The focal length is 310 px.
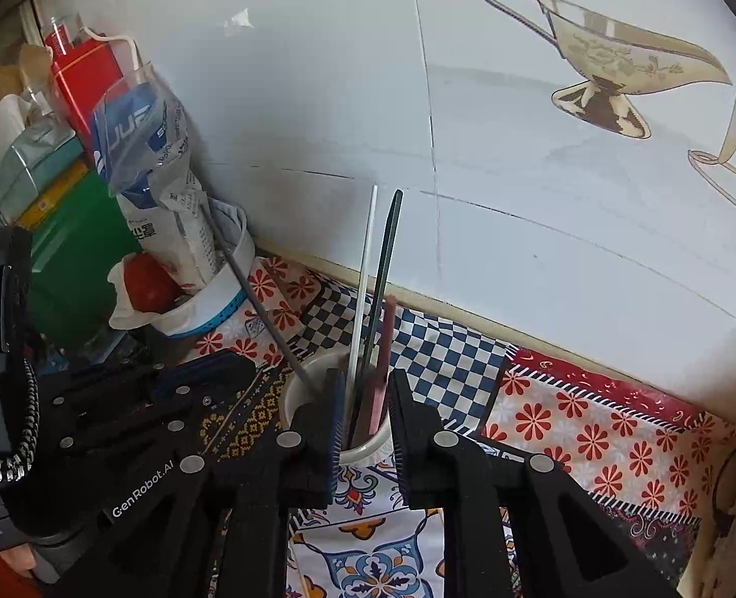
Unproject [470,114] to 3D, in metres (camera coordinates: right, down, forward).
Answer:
(0.059, -0.105, 0.149)

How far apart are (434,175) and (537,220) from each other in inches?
2.99

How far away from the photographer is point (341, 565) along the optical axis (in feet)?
0.69

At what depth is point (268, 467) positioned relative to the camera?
0.215 feet

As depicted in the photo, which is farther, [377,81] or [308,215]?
[308,215]

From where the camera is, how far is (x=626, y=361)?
210 mm

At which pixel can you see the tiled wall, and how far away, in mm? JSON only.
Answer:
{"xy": [523, 118], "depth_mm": 133}

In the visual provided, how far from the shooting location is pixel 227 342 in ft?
1.21

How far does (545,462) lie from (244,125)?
323 mm

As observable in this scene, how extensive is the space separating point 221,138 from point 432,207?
239mm

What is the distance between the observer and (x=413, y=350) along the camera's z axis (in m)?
0.33

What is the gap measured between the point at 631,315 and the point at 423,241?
186 mm

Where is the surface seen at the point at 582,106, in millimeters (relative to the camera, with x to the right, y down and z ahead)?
(108, -96, 107)

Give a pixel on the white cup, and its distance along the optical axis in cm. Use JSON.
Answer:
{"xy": [369, 446], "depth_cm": 19.5}

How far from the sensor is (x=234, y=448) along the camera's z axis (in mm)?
293

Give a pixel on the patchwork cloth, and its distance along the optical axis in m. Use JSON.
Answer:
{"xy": [599, 423], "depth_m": 0.240}

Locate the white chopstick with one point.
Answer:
[363, 282]

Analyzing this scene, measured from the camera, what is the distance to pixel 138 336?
0.33 meters

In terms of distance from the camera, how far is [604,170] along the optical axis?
125 mm

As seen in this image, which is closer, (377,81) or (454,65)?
(454,65)

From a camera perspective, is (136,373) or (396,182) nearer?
(136,373)

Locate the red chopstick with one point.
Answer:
(379,373)
